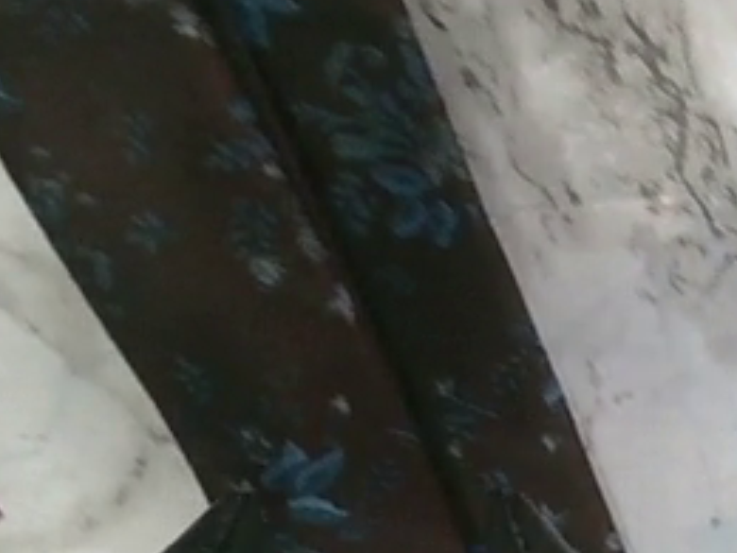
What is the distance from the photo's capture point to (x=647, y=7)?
0.468 ft

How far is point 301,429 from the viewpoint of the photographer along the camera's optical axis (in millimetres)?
154

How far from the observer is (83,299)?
0.160 m

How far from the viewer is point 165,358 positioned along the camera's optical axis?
5.93 inches

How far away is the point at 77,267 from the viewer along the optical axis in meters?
0.147

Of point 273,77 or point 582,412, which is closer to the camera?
point 273,77

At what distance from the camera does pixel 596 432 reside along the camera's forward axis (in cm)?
16.9

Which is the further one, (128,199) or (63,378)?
(63,378)

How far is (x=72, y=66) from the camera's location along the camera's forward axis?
13.5 centimetres

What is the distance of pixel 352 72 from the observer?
0.460ft

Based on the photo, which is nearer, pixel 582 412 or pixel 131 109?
pixel 131 109

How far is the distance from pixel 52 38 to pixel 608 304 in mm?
82

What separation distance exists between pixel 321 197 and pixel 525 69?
0.031 meters

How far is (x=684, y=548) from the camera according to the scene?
0.584 ft

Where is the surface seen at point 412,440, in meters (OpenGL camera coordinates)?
(0.006, -0.023, -0.156)

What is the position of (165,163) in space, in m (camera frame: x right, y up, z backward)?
(-0.025, 0.014, -0.139)

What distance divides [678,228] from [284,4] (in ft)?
0.203

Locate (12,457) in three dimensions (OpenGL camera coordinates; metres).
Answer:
(-0.055, -0.028, -0.172)

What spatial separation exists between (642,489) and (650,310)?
0.104 feet
